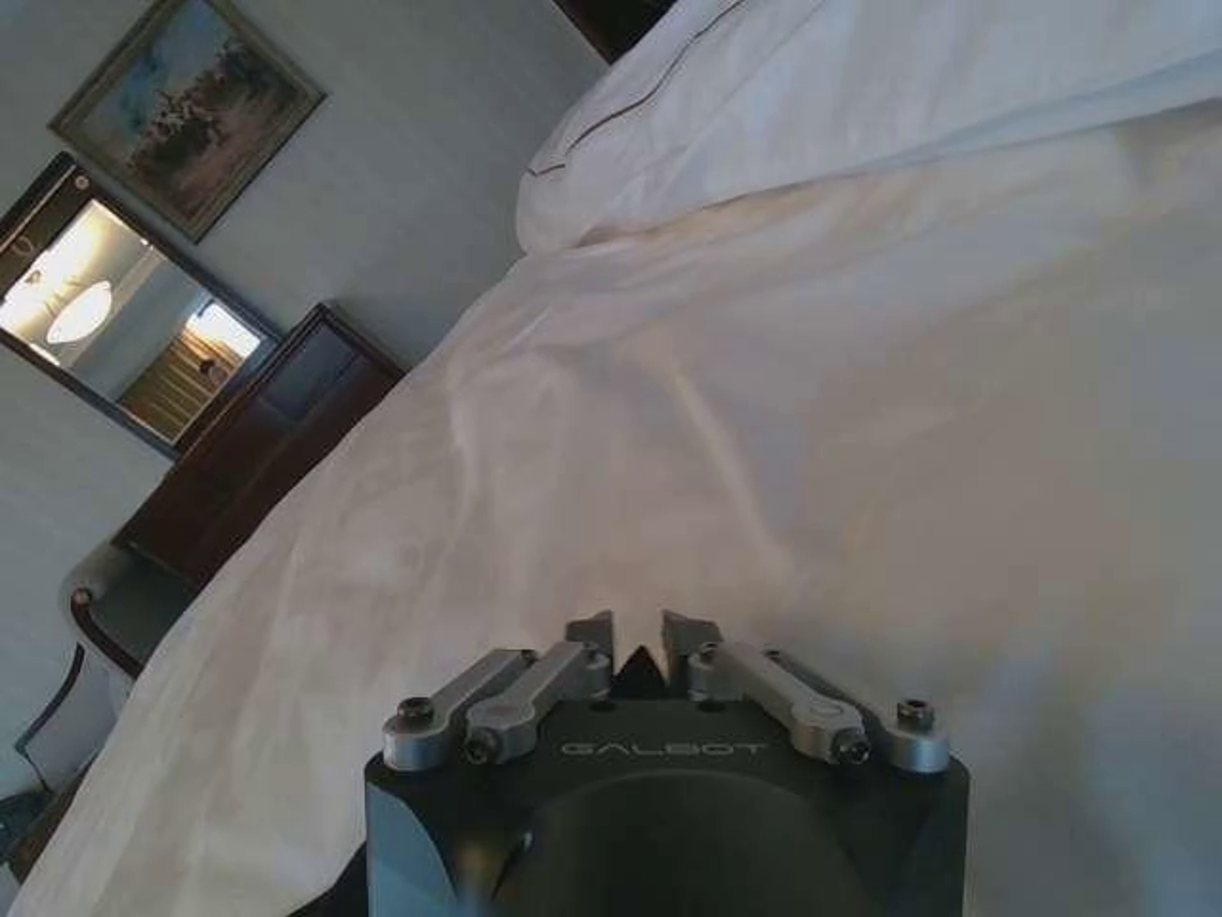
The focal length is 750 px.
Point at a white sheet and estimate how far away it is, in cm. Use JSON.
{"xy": [888, 421], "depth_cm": 25.1}
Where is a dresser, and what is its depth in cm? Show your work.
Position in the image: (325, 377)
Endpoints: (151, 560), (363, 337)
Size in pixels = √((363 − 151)² + (560 − 337)²) = 308 px
Real size ≈ 110.7 cm
Distance = focal length × real size ÷ size in pixels = 750 × 110.7 ÷ 308 = 269.6 cm
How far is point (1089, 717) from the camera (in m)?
0.153
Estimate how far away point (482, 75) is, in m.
2.982
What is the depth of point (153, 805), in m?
0.560
